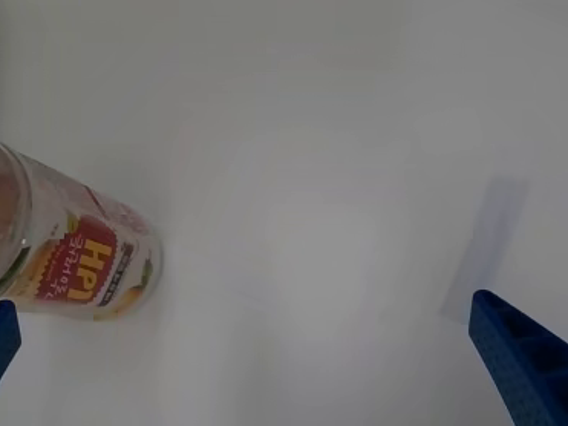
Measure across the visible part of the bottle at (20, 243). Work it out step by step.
Real size ≈ 6.3 cm
Edge pixels: (17, 309), (26, 157)
Apparent size = √((26 - 17)² + (309 - 157)²) = 152 px
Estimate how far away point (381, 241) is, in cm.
32.7
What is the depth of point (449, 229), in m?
0.321
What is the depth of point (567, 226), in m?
0.309
